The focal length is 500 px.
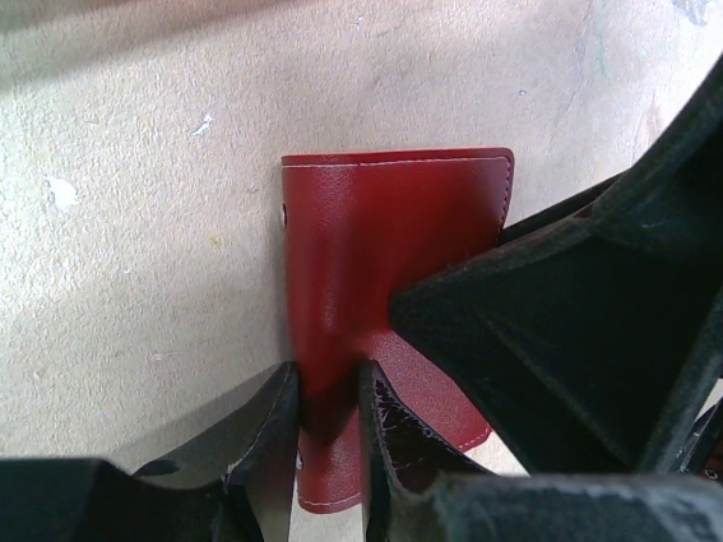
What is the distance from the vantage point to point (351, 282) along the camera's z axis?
0.135m

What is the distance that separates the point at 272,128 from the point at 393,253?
4.8 cm

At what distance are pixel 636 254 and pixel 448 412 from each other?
0.337 ft

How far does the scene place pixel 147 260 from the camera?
4.89 inches

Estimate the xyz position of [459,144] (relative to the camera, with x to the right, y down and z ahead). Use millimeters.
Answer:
(34, -43, 172)

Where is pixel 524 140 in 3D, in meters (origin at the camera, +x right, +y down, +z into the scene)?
(0.061, -0.049, 0.188)

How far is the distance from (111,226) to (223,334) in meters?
0.041

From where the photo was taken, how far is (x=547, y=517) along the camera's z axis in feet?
0.102

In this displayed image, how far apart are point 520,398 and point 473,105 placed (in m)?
0.105

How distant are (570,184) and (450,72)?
0.077 metres

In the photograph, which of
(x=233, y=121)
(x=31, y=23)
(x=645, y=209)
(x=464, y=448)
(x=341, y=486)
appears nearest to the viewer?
(x=645, y=209)

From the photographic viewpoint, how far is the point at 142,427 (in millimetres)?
130

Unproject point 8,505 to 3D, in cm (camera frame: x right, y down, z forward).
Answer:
(-2.3, 1.5, 3.1)

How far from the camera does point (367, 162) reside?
0.128m

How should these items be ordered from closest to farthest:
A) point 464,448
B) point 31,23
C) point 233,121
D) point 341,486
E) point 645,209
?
point 645,209
point 31,23
point 233,121
point 341,486
point 464,448

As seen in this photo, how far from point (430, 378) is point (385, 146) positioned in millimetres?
75

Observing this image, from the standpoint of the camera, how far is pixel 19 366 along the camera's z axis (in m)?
0.113

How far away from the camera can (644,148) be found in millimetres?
231

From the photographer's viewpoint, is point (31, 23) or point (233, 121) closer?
point (31, 23)

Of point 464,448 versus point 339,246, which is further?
point 464,448

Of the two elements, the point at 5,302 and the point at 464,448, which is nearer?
the point at 5,302

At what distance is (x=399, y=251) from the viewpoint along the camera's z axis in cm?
14.0

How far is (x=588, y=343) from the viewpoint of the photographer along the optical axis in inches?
3.69
